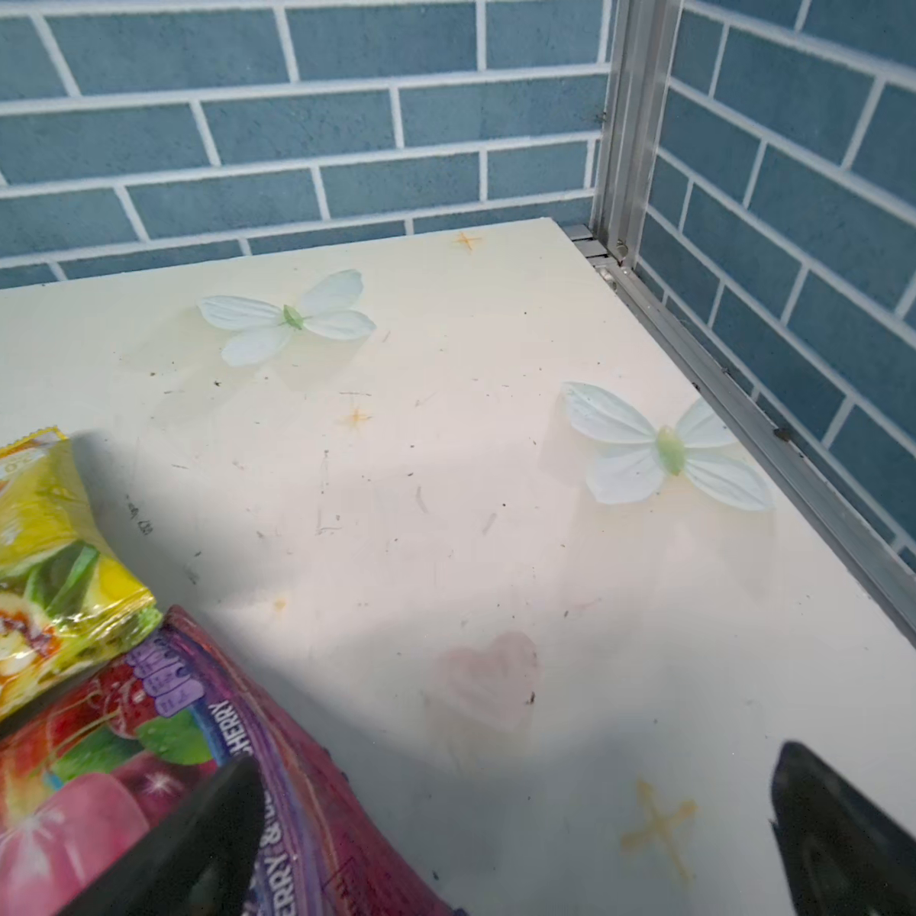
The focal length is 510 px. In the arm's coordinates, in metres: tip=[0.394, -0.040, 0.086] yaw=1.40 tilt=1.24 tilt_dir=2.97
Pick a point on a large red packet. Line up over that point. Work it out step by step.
Large red packet: pixel (46, 809)
Spot straight below the gripper: (503, 862)
Offset right in the image ≈ -0.114 m
Offset up in the image ≈ 0.006 m
Image right, in the arm's axes = (cos(yaw), sin(yaw)) = (cos(1.40), sin(1.40)) = (0.170, 0.985)
Image up, in the arm's axes = (-sin(yaw), cos(yaw)) = (-0.985, 0.170)
Move = offset right × image right + offset up × image up = -0.114 × (0.170, 0.985) + 0.006 × (-0.985, 0.170) = (-0.025, -0.111) m
New position = tip + move = (0.394, -0.040) + (-0.025, -0.111) = (0.369, -0.151) m
Distance to move = √((-0.025)² + (-0.111)²) = 0.114 m
Already lined up (within 0.02 m)? 0.114 ≥ 0.02, so no
